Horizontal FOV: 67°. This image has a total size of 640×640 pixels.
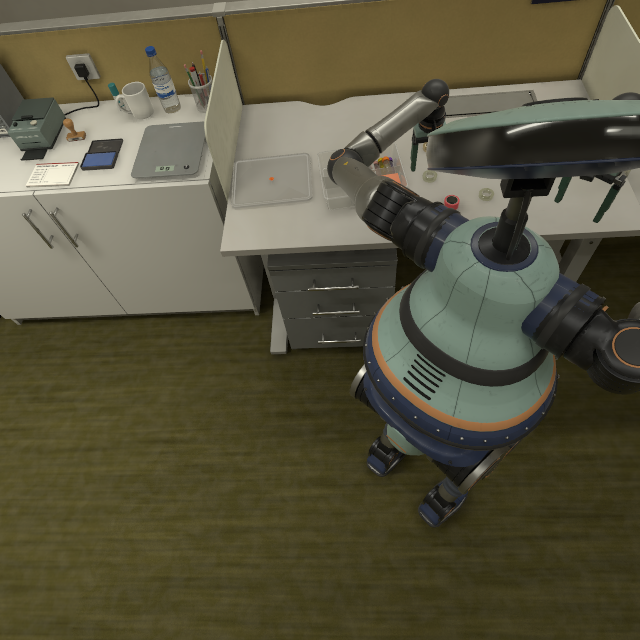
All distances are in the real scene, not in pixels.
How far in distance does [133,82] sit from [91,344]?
1137mm

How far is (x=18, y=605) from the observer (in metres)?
1.654

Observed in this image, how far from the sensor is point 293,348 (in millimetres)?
2039

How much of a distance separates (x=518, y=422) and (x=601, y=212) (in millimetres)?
488

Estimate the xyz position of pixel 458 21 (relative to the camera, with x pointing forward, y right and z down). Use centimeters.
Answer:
(155.9, 44.6, -96.1)

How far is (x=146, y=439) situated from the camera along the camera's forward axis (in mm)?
1930

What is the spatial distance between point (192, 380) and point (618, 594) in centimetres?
168.2

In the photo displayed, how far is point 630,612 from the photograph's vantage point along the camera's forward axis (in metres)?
1.490

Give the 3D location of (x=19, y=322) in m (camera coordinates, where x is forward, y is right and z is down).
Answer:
(2.279, -1.414, 0.012)

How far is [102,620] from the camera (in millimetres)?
1608

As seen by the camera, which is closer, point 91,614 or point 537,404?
point 537,404

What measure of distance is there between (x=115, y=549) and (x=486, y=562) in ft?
4.207

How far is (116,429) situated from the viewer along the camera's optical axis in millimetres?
1964

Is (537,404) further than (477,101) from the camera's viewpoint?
No

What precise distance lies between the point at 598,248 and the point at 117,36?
2.137 m

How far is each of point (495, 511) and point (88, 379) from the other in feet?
5.625

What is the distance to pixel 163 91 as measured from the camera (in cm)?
164.5

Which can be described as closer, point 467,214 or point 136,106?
point 467,214

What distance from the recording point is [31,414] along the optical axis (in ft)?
6.676

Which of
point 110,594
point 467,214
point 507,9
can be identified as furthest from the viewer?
point 110,594

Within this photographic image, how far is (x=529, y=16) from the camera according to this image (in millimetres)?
1544

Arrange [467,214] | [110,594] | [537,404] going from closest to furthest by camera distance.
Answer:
[537,404] < [467,214] < [110,594]

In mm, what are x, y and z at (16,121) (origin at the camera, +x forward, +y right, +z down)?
(1639, -1027, -672)
